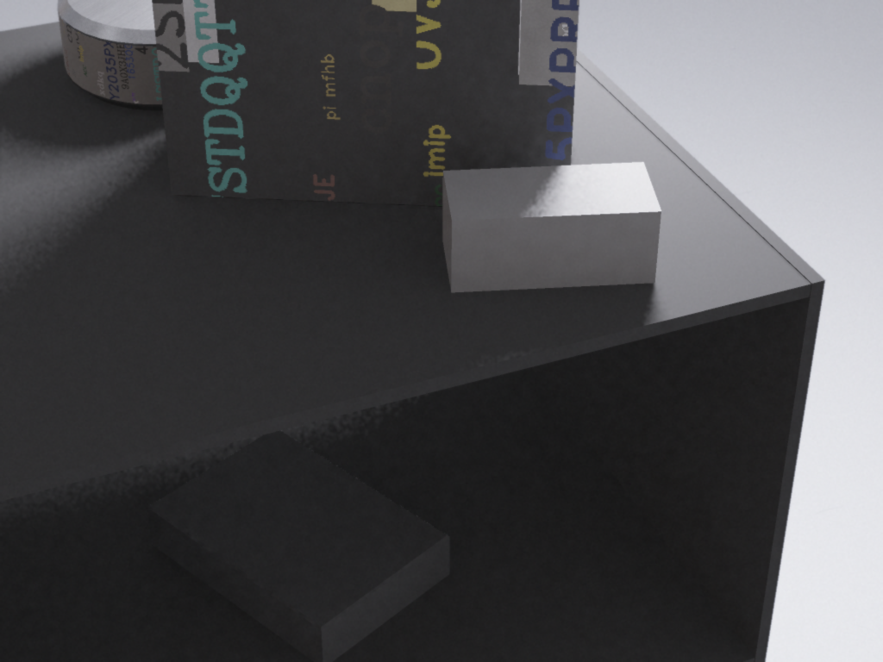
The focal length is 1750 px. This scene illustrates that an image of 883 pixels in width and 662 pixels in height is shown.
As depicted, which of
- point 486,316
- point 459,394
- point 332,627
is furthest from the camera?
point 459,394

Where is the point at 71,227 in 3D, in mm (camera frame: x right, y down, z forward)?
(-131, -37, 621)

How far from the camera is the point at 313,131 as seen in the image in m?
0.618

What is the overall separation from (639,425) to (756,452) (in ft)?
0.327

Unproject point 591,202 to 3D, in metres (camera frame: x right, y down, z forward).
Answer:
(0.050, -0.042, 0.580)

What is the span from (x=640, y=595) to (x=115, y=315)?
267 millimetres

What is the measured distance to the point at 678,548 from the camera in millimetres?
741

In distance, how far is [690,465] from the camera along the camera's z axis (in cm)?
71.2

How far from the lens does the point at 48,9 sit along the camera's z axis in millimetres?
2028

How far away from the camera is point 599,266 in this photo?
1.925ft

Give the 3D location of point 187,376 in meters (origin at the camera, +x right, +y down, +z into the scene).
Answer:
(-0.080, 0.014, 0.549)

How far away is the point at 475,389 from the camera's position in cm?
84.0

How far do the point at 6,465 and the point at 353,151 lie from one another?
0.177 meters

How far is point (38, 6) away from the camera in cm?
203.3

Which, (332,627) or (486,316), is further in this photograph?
(332,627)

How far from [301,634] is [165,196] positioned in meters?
0.183

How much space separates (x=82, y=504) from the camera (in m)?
0.771

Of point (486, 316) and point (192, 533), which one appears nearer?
point (486, 316)

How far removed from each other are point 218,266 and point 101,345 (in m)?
0.057

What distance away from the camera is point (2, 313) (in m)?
0.577

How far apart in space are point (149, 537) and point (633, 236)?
28.3cm

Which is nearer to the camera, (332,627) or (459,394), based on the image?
(332,627)

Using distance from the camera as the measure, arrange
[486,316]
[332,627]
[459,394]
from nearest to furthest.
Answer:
[486,316]
[332,627]
[459,394]
